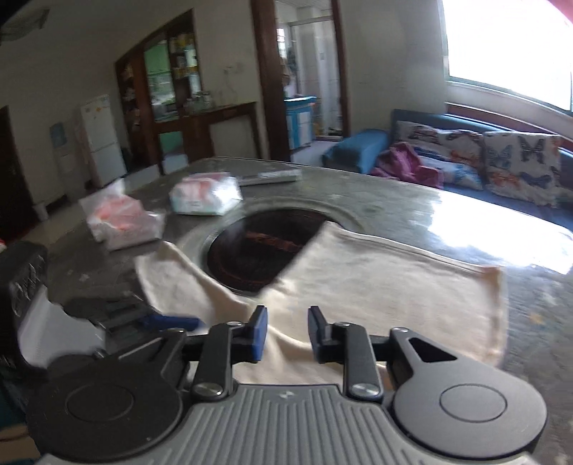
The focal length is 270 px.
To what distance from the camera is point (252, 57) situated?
2075mm

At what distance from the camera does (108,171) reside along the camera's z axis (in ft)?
11.482

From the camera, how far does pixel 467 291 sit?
0.271 m

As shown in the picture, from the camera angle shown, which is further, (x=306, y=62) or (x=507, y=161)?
(x=306, y=62)

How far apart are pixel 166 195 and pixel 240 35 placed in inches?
92.40

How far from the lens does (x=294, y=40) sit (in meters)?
3.304

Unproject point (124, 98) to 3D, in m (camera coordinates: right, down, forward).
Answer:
(-2.941, -2.705, 3.599)

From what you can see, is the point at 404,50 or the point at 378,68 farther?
the point at 378,68

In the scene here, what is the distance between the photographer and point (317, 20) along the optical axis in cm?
298.2

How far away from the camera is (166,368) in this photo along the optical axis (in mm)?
63

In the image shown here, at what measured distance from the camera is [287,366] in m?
0.228

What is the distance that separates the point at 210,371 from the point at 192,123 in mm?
2311

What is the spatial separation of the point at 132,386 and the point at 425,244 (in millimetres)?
412

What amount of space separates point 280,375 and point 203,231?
0.331m

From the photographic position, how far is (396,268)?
1.067 feet

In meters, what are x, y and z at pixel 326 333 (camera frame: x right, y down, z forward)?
(0.016, 0.034, 0.103)

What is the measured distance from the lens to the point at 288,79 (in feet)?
10.924

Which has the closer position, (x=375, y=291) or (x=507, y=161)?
(x=375, y=291)

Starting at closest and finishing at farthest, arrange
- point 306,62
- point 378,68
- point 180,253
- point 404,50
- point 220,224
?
point 180,253, point 220,224, point 404,50, point 378,68, point 306,62

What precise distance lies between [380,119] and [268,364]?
6.785 feet

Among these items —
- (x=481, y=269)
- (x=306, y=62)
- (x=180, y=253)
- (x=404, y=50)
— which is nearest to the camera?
(x=481, y=269)

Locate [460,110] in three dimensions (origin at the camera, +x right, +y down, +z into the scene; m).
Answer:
(1.398, -1.111, 1.595)

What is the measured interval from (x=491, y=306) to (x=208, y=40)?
3206mm
